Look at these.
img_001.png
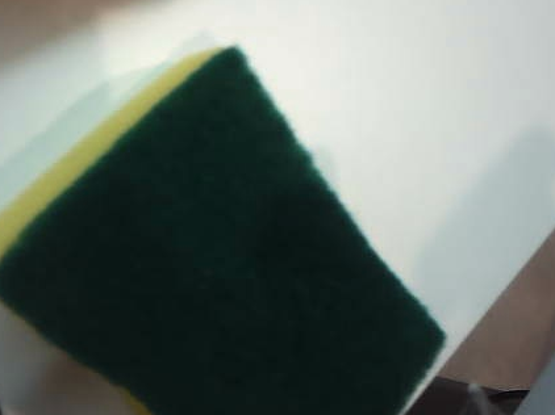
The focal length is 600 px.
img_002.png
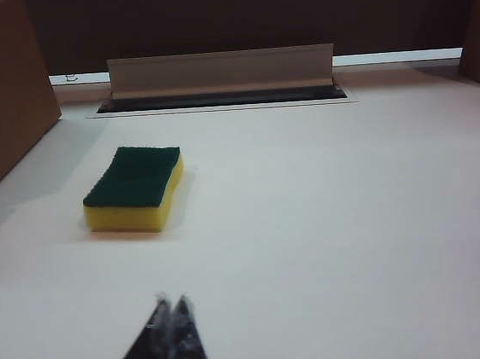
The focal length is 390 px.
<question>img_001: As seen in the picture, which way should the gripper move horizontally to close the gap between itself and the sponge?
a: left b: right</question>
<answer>a</answer>
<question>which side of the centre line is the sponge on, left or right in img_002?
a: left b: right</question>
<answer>a</answer>
